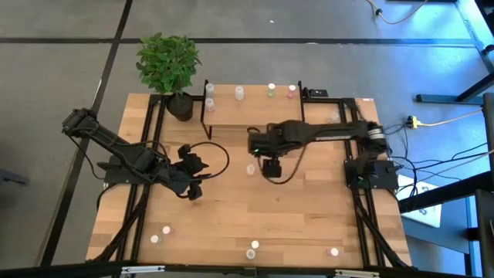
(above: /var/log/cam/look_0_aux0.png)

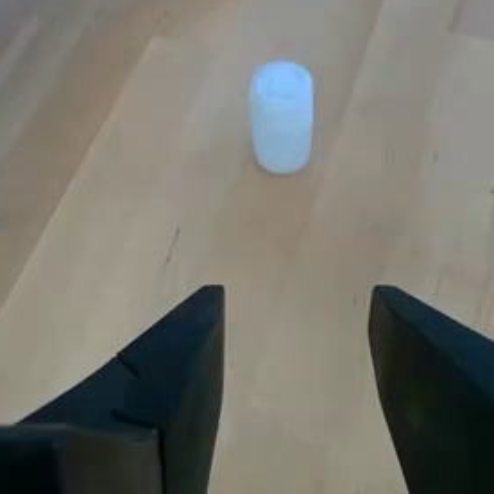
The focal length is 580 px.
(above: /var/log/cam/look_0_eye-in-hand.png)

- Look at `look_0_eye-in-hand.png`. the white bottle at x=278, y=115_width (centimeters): 3.3
